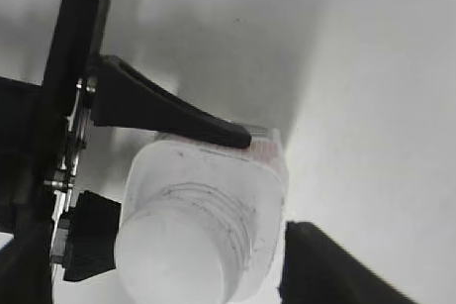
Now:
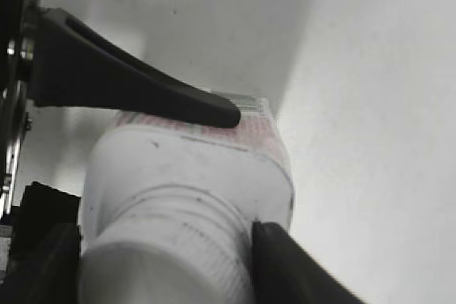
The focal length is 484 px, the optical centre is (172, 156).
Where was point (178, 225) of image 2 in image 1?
[191, 206]
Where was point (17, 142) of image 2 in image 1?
[77, 155]
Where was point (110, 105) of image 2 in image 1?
[148, 128]
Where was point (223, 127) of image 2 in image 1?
[236, 147]
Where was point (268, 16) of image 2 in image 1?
[280, 63]
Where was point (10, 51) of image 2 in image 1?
[79, 86]
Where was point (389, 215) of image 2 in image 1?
[386, 234]
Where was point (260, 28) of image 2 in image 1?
[273, 72]
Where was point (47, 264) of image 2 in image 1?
on the gripper
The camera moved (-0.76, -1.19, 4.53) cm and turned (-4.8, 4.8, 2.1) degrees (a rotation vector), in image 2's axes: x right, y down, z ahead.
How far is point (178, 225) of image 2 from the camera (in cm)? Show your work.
In image 1: (191, 206)
Lens distortion: small
Without the rotation = (191, 206) rotated by (4.8, -4.8, -2.1) degrees = (151, 165)
Disparity in y = 165 - 225 = -60 px
Pixels from centre = 165 - 156 = 9 px
Depth = (focal length × move down - pixels from centre × move ahead) / disparity = (484 × (-1.19) - 9 × 4.53) / (-60) = (-575.96 - 40.77) / (-60) = -616.73 / (-60) = 10.3 cm
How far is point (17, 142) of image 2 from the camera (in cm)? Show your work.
In image 1: (77, 155)
Lens distortion: small
Without the rotation = (77, 155) rotated by (4.8, -4.8, -2.1) degrees = (33, 118)
Disparity in y = 118 - 142 = -24 px
Pixels from centre = 118 - 156 = -38 px
Depth = (focal length × move down - pixels from centre × move ahead) / disparity = (484 × (-1.19) - (-38) × 4.53) / (-24) = (-575.96 - (-172.14)) / (-24) = -403.82 / (-24) = 16.8 cm
